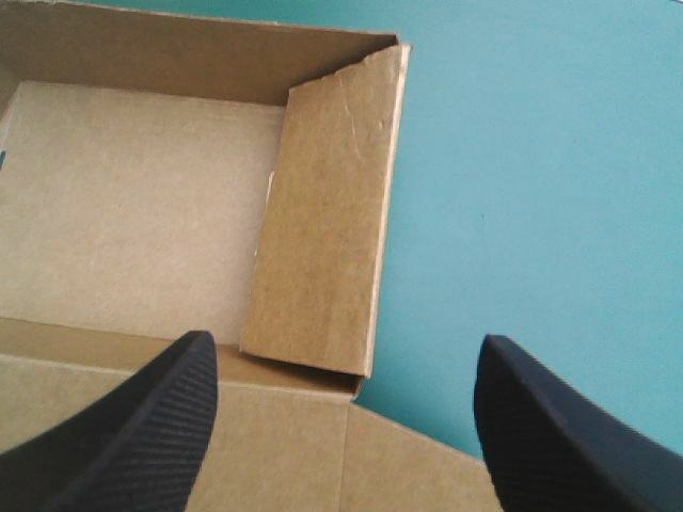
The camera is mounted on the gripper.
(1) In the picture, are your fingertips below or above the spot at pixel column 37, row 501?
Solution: Above.
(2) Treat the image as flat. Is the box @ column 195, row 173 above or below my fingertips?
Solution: Above.
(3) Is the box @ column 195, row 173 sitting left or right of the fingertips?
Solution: Left.
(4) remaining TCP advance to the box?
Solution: 0.262 metres.
